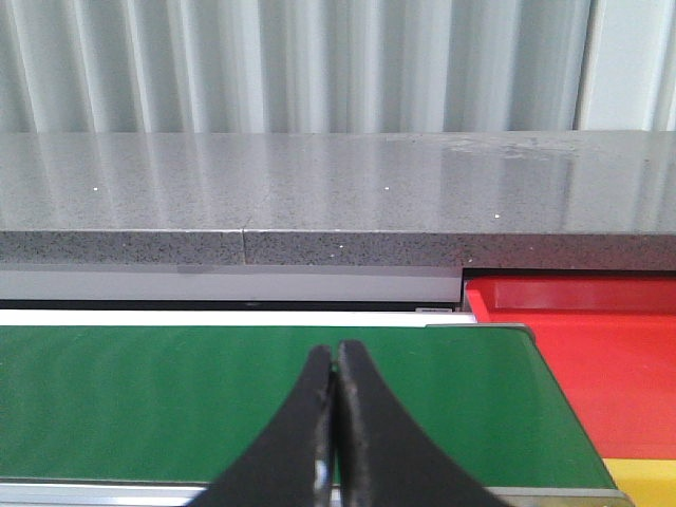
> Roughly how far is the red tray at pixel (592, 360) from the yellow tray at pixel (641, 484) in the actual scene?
About 17.1 centimetres
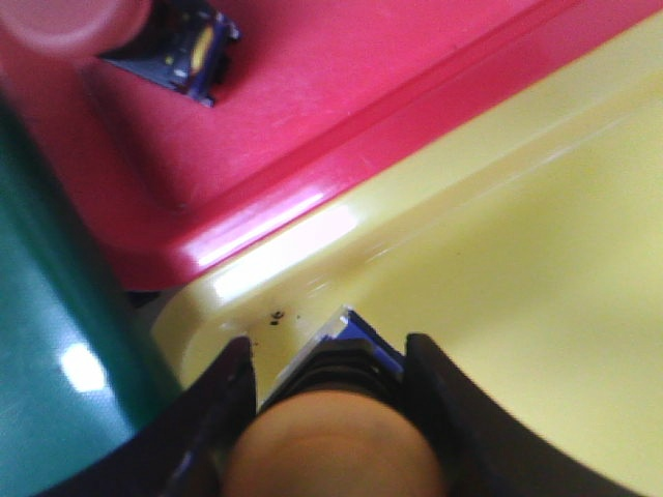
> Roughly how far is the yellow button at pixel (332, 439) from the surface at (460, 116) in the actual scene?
About 11.0 centimetres
